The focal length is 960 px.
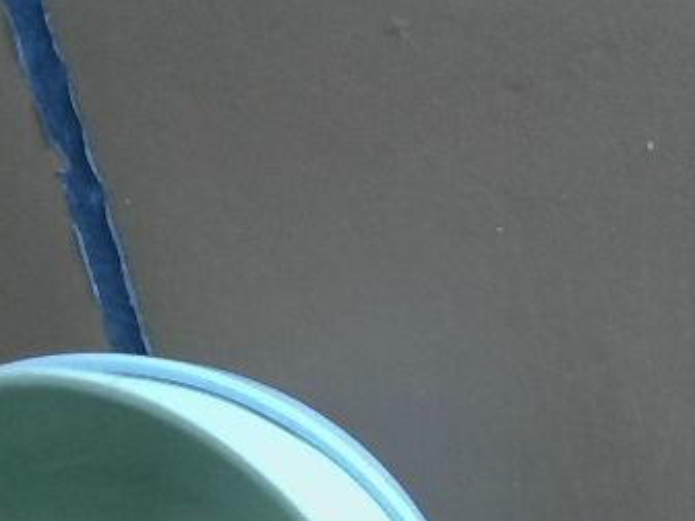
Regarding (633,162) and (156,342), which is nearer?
(633,162)

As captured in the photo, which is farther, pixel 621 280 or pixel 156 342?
pixel 156 342

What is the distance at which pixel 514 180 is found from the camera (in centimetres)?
20.6

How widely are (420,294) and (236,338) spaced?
4.4 cm

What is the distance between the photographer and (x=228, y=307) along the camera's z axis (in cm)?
22.1

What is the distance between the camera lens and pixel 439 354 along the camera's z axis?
211mm

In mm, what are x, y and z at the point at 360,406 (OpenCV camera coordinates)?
(3, 33, 215)

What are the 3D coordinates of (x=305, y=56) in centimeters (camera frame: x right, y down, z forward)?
(-0.9, -4.5, 21.4)

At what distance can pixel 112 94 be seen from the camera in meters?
0.223

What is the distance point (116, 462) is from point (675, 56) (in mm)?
143

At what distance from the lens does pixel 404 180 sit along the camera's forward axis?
8.31 inches

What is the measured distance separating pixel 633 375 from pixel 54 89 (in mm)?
146

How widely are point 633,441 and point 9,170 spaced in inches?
6.11

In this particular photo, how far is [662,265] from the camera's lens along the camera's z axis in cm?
20.1

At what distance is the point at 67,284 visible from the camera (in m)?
0.228

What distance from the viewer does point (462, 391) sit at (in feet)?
0.691

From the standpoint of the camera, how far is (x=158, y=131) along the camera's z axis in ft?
0.727

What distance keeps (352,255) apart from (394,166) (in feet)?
0.072

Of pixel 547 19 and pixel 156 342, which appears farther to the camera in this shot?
pixel 156 342

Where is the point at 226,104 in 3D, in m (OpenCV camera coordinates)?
(-0.027, -0.035, 0.218)

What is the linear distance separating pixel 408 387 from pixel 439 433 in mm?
12
